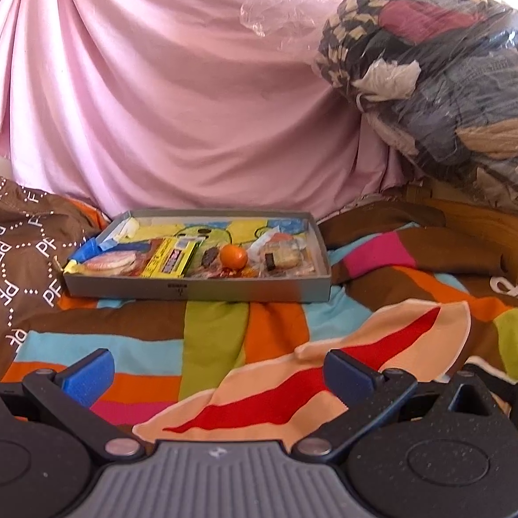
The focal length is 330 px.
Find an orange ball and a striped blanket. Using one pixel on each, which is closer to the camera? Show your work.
Orange ball: pixel (232, 257), depth ≈ 40.6 cm
Striped blanket: pixel (216, 333), depth ≈ 35.5 cm
Comparison: 35.5 < 40.6
Closer: striped blanket
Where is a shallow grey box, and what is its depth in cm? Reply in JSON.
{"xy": [198, 291], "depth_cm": 39.0}
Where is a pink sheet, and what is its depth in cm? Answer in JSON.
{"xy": [172, 99], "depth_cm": 59.8}
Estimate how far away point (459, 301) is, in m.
0.27
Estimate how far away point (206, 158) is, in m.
0.61
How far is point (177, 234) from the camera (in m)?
0.59
